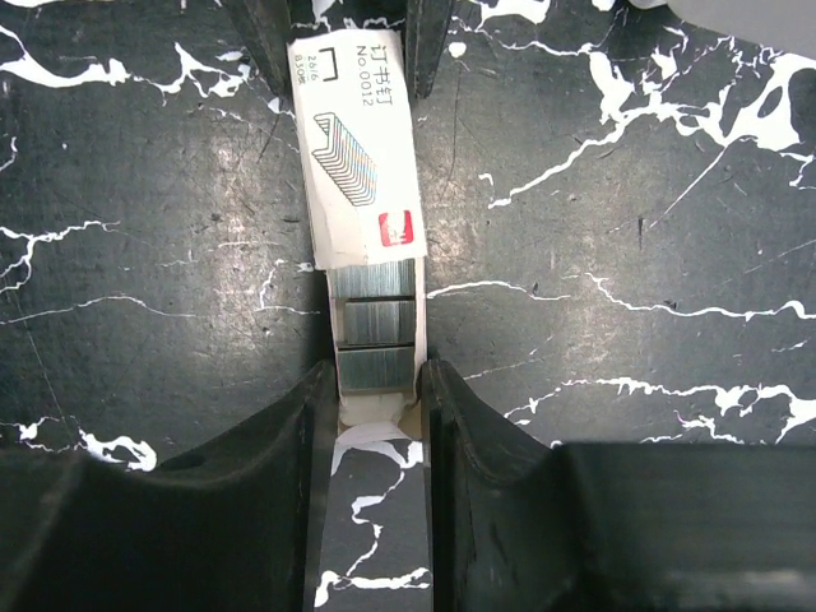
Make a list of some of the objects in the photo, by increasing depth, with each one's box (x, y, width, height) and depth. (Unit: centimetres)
silver staple strip: [328, 259, 88, 41], 14.1 cm
silver staple strip: [343, 300, 73, 46], 14.4 cm
silver staple strip: [338, 347, 76, 46], 14.7 cm

